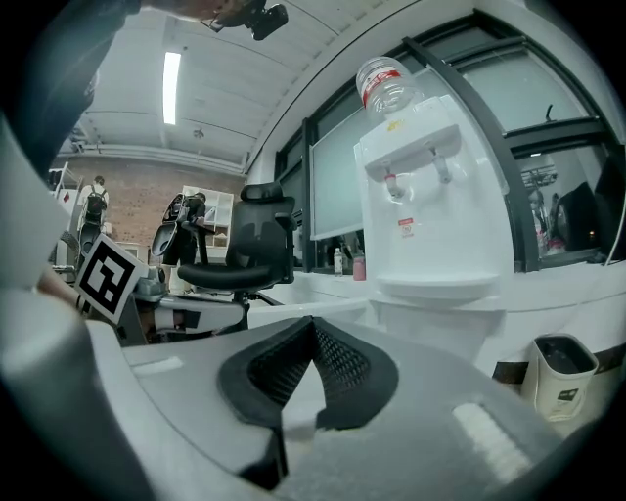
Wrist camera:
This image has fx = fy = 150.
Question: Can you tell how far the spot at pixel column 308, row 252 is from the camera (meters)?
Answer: 1.568 meters

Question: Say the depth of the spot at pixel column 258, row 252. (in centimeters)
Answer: 100.3 centimeters

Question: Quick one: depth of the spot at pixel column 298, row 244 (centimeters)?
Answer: 184.4 centimeters

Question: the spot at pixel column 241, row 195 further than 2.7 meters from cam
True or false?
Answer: false

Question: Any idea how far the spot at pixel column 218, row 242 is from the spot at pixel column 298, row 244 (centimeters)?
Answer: 177.1 centimeters

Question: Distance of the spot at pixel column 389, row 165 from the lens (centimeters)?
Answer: 31.2 centimeters

